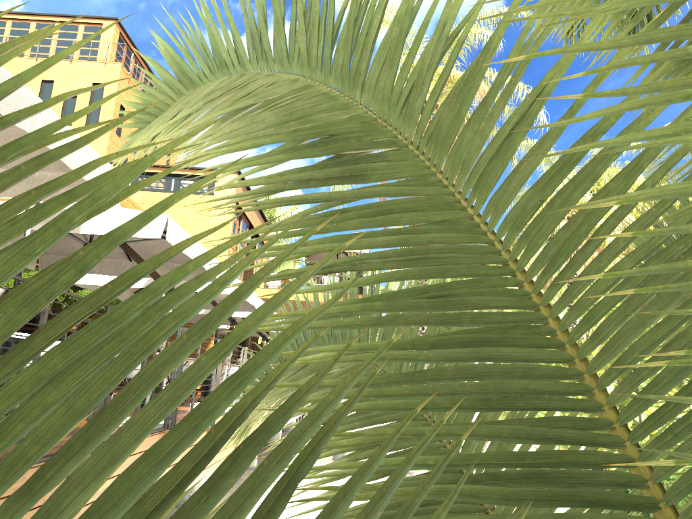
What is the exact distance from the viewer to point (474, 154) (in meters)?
0.81

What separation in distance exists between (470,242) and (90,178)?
135 inches

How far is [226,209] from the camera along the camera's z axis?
1953 centimetres

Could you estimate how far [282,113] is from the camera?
3.60ft

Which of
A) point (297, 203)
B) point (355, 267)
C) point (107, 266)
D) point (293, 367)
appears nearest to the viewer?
point (355, 267)

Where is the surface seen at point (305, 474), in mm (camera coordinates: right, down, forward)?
(-28, 157, 416)

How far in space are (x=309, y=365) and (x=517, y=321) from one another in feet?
3.55

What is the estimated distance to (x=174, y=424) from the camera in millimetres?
5839

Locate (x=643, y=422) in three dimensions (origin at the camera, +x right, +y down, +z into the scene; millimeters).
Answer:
(282, 166, 568)

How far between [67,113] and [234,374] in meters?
32.5

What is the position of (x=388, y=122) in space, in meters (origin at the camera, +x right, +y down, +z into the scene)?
(0.07, -0.20, 0.97)

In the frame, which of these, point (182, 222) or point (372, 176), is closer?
point (372, 176)

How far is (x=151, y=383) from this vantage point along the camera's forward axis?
1.30ft

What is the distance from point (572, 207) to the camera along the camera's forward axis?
1.53 feet

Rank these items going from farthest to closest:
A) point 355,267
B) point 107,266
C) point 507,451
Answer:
point 107,266, point 355,267, point 507,451

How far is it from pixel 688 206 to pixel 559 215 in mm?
366

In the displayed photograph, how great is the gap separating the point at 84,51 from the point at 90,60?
2.08 ft

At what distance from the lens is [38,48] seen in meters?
29.7

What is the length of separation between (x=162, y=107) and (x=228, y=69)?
1.48ft

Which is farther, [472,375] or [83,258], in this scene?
[472,375]

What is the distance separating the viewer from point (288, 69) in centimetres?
128

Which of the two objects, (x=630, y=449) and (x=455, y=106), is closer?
(x=630, y=449)

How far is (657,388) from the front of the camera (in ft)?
1.90
